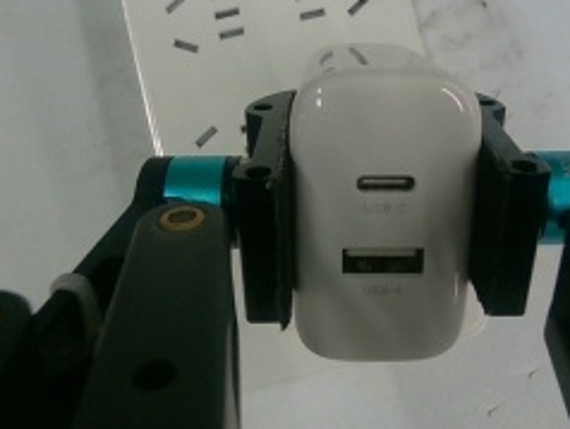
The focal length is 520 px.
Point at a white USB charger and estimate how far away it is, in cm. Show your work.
Pixel: (374, 212)
Endpoints: (295, 202), (473, 202)
Apparent span = 473 − 295 = 178 px
Real span ≈ 3.3 cm
Depth = focal length × real span / apparent span = 520 × 3.3 / 178 = 9.6 cm
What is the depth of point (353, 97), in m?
0.091
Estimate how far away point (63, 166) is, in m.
0.182
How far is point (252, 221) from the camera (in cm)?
8.5
